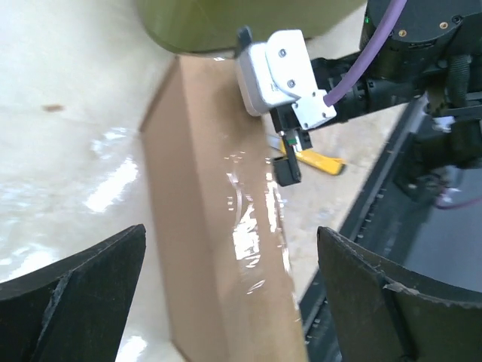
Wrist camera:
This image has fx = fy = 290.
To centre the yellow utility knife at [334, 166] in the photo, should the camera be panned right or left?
right
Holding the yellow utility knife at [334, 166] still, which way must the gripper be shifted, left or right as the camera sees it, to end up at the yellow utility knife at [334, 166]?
right
